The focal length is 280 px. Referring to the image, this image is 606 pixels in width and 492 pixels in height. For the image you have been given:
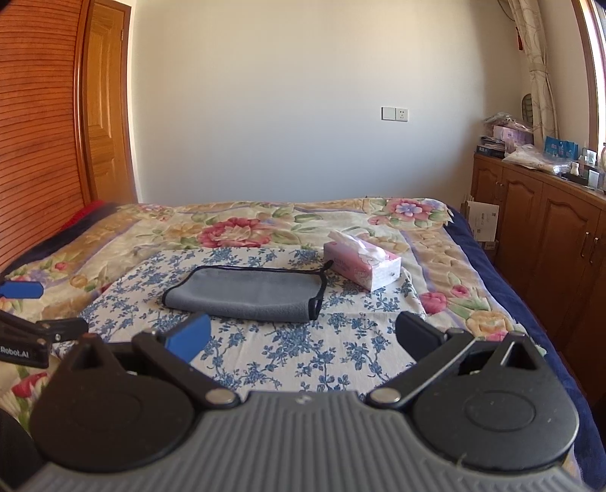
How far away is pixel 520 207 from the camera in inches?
44.48

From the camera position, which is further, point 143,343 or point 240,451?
point 143,343

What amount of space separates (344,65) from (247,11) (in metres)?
0.801

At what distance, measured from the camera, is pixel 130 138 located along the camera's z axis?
5.911 feet

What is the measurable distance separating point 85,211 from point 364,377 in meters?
1.224

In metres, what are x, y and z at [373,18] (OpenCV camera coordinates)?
(0.456, -1.516, 1.343)

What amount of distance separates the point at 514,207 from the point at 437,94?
35.68 inches

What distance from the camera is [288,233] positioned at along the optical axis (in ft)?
3.035

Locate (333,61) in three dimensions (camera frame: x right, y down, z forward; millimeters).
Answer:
(185, -1209, 1516)

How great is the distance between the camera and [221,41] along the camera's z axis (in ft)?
4.917

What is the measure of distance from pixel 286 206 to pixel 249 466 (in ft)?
3.619

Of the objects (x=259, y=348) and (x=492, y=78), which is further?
(x=492, y=78)

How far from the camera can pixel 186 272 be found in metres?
0.647

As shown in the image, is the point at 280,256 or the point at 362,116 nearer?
the point at 280,256

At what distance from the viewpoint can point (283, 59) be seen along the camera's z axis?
1.542 m

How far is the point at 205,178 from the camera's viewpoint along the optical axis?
76.58 inches

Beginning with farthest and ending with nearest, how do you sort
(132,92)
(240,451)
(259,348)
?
1. (132,92)
2. (259,348)
3. (240,451)

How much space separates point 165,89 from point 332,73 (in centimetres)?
122.4

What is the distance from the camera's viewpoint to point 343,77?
5.116 feet

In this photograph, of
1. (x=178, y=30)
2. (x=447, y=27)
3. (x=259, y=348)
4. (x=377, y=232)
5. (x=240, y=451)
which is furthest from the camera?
(x=178, y=30)

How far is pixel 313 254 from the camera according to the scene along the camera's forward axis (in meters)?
0.718

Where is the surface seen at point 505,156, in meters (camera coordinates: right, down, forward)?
(1.182, -0.540, 1.278)

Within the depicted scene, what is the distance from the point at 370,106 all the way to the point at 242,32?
3.384ft
